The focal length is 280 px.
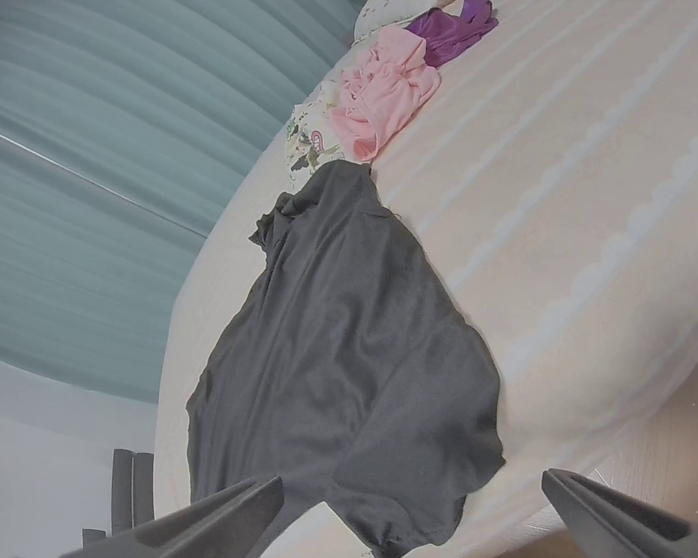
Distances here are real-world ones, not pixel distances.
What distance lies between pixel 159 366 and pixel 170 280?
85.4cm

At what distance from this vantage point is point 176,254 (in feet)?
5.644

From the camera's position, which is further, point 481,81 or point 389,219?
point 481,81

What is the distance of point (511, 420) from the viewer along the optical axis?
135 millimetres

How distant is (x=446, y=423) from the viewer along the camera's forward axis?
0.486 ft

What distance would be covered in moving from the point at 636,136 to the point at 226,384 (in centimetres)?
58.9

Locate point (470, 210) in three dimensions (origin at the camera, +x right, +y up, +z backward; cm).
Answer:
(10.0, 6.1, -22.9)

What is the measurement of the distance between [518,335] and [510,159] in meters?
0.161

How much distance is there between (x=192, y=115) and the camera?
1372 millimetres

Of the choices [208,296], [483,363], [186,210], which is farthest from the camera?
[186,210]

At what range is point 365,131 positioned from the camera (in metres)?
0.389

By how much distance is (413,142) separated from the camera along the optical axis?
34.9cm

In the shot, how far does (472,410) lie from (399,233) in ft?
0.549

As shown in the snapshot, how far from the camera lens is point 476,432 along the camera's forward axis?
0.131 metres

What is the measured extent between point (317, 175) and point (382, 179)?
0.110 metres

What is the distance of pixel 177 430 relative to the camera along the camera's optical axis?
63.7 cm

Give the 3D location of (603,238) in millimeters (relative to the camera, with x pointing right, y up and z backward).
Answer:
(153, 33, -135)

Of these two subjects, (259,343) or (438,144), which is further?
(259,343)

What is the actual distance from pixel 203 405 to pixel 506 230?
0.570 meters

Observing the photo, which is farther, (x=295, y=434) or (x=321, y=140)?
(x=321, y=140)

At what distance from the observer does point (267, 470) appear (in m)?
0.268

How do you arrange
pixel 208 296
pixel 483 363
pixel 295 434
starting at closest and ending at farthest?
pixel 483 363 → pixel 295 434 → pixel 208 296

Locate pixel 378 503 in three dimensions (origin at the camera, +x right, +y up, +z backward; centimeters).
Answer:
(1.6, -15.9, -16.4)
